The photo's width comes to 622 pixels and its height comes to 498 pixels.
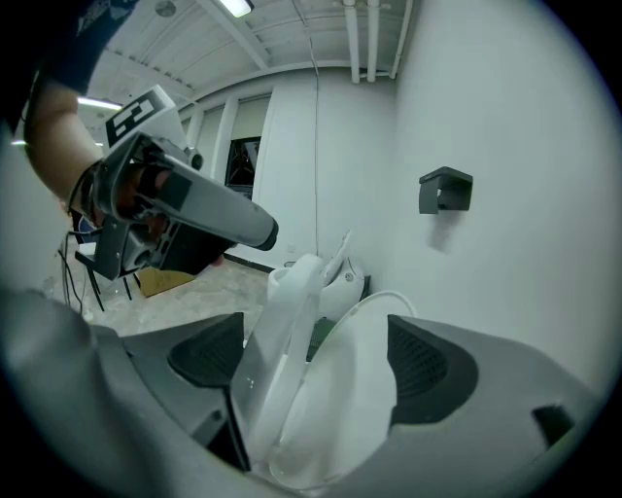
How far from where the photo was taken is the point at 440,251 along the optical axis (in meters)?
0.41

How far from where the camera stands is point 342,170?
4.716 feet

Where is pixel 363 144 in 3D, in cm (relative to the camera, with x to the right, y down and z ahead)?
(54.7, -105.0, 132.0)

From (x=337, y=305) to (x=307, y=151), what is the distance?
1.57m

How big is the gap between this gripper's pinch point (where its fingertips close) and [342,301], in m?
0.78

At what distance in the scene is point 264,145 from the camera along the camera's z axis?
158.8cm

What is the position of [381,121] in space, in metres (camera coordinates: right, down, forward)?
(0.747, -1.325, 1.210)

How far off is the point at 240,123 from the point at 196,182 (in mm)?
2773

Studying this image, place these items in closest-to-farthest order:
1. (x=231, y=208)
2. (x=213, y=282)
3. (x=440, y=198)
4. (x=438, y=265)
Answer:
(x=231, y=208) → (x=440, y=198) → (x=438, y=265) → (x=213, y=282)

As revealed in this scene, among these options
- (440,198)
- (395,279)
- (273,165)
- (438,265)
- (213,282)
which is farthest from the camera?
(273,165)

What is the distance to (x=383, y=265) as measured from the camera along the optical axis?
41.13 inches

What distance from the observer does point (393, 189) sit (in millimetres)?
1124

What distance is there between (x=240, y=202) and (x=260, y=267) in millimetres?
1968

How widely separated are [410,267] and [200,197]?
77.1 cm

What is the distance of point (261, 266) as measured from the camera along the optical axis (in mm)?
1896

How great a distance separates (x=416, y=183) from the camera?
2.214ft

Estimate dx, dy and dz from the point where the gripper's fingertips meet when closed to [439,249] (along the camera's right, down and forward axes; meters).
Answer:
(0.456, -0.034, 0.311)

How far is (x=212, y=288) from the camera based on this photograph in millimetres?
1315

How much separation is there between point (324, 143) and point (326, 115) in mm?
369

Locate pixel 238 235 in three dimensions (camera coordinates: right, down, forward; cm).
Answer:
(-4.3, -0.5, 8.0)

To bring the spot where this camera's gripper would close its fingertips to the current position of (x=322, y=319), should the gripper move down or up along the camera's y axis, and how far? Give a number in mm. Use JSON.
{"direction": "down", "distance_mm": 401}

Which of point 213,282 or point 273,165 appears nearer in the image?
point 213,282

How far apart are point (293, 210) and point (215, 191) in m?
1.64

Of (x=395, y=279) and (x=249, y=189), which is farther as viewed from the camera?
(x=249, y=189)

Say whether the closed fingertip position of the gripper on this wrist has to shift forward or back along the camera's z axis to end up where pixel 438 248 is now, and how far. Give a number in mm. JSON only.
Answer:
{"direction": "forward", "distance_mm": 318}

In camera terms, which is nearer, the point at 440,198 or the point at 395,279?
the point at 440,198

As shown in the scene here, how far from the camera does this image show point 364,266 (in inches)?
61.32
